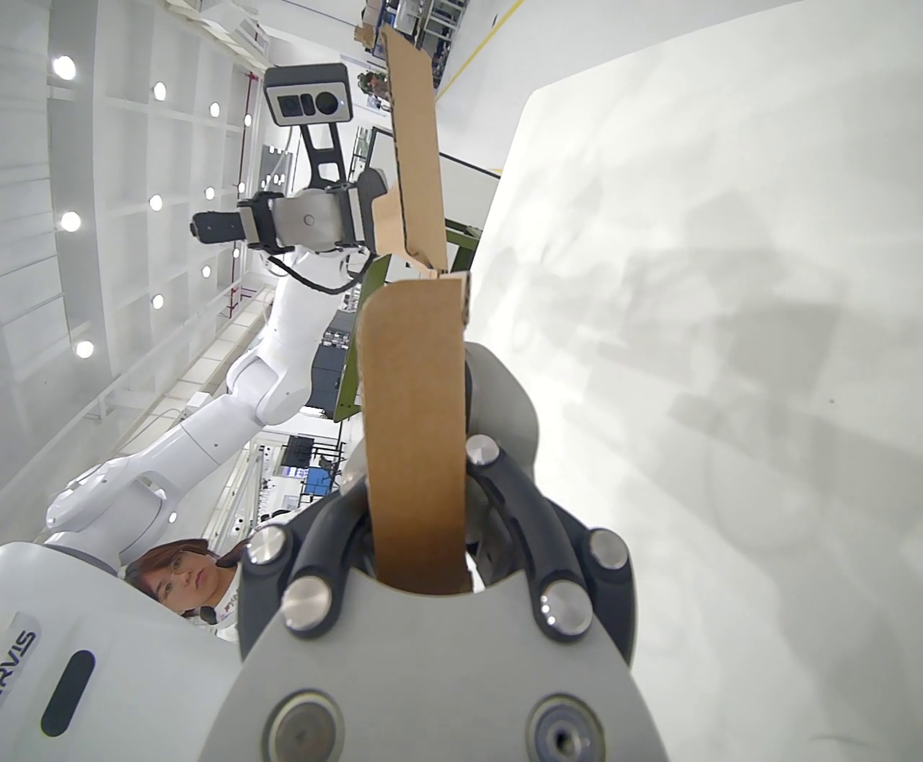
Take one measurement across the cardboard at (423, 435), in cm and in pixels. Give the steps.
Physical size ≈ 2.2 cm
Endpoints: (365, 437), (465, 435)
Apparent size = √((465 − 365)² + (437 − 435)²) = 100 px
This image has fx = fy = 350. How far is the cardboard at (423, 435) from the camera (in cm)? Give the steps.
Distance = focal length × physical size ÷ apparent size = 350 × 2.2 ÷ 100 = 7.7 cm
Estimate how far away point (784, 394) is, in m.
0.159
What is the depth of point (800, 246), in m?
0.161
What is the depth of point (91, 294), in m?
3.616
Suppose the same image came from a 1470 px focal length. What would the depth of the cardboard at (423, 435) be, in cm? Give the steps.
Distance = focal length × physical size ÷ apparent size = 1470 × 2.2 ÷ 100 = 32.3 cm
